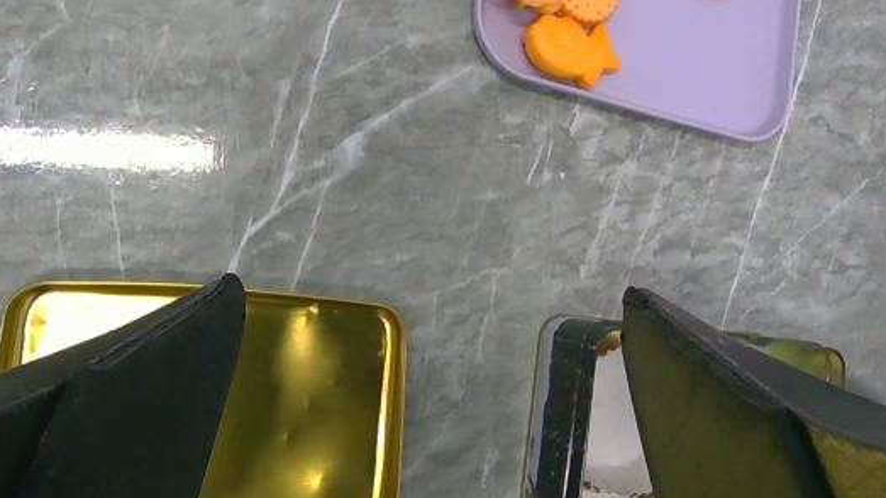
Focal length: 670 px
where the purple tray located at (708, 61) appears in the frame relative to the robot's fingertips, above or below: above
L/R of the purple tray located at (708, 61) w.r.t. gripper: right
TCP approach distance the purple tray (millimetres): 261
